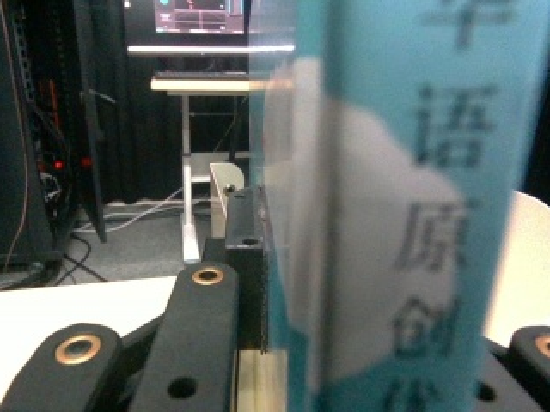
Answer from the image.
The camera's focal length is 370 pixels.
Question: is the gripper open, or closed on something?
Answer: closed on something

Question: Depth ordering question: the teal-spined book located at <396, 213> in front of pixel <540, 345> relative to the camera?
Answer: yep

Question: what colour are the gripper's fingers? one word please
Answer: black

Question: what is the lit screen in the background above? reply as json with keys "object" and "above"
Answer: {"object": "lit screen", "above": "desk"}

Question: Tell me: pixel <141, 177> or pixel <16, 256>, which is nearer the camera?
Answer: pixel <16, 256>

